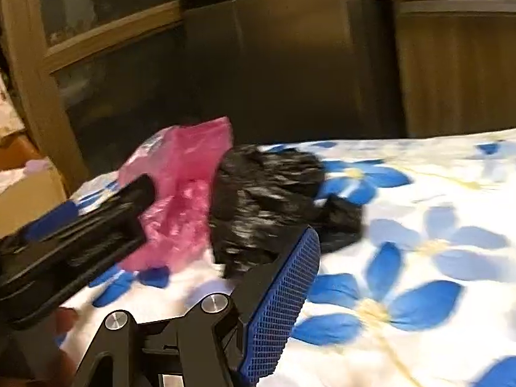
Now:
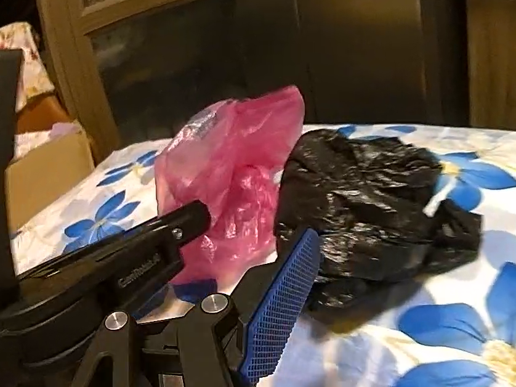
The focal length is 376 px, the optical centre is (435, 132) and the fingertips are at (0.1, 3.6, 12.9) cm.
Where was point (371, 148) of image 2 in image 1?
[276, 157]
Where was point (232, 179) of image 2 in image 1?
[176, 189]
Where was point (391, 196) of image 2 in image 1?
[286, 191]
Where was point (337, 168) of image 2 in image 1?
[249, 173]
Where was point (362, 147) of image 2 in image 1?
[268, 157]
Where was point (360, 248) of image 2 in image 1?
[261, 228]
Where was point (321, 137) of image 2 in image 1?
[242, 152]
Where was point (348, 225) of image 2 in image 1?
[254, 212]
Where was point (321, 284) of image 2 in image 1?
[234, 254]
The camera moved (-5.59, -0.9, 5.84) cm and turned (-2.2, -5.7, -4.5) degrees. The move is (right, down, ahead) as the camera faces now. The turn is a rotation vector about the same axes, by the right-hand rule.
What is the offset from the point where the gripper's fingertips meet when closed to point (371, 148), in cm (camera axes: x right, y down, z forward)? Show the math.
Same point in image 1: (276, 157)
Lens distortion: too large to triangulate
Depth by eye ≈ 21.1 cm
Right of the camera = (x − centre x) × depth ÷ focal length = (371 − 435) × 21.1 ÷ 376 = -3.6 cm
Down from the camera = (y − centre y) × depth ÷ focal length = (148 − 132) × 21.1 ÷ 376 = 0.9 cm
Offset = (right, down, depth) − fingertips = (-3.6, 0.9, 21.1) − (0.1, 3.6, 12.9) = (-3.7, -2.7, 8.2) cm
Between the fingers? no
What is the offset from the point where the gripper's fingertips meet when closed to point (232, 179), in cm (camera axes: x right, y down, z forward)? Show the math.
Same point in image 1: (176, 189)
Lens distortion: too large to triangulate
Depth by eye ≈ 19.8 cm
Right of the camera ≈ -12.0 cm
Down from the camera ≈ 2.7 cm
Offset = (right, down, depth) − fingertips = (-12.0, 2.7, 19.8) − (0.1, 3.6, 12.9) = (-12.1, -0.9, 6.9) cm
Between the fingers? no
